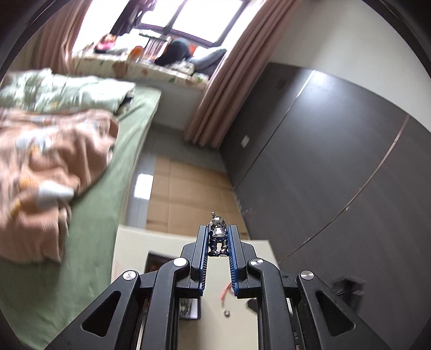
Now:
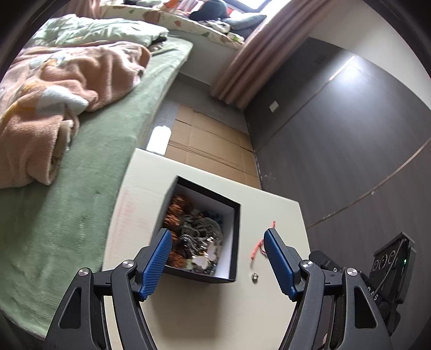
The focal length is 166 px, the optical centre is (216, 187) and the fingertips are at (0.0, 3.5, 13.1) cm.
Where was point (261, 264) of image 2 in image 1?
[231, 302]
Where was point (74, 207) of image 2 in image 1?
[83, 276]
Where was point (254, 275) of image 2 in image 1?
[226, 311]
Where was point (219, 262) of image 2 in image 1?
[192, 306]
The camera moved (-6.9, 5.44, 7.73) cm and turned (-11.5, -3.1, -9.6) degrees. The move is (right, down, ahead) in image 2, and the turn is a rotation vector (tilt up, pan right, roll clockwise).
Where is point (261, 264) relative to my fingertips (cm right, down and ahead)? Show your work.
In image 1: (231, 302)
Lens distortion: too large to triangulate
Depth ≈ 27.9 cm
Right of the camera ≈ 8.4 cm
Down from the camera ≈ 14.5 cm
Offset = (right, down, depth) − fingertips = (8.4, 14.5, 27.9) − (0.0, 3.5, 13.1) = (8.4, 11.0, 14.8) cm
Is that point where the fingertips would close? no
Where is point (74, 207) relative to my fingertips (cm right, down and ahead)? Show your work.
In image 1: (83, 276)
Lens distortion: too large to triangulate
Depth ≈ 16.2 cm
Right of the camera ≈ -19.3 cm
Down from the camera ≈ 2.8 cm
Offset = (right, down, depth) − fingertips = (-19.3, 2.8, 16.2) − (0.0, 3.5, 13.1) = (-19.3, -0.7, 3.1) cm
Is that point where the fingertips would close? no
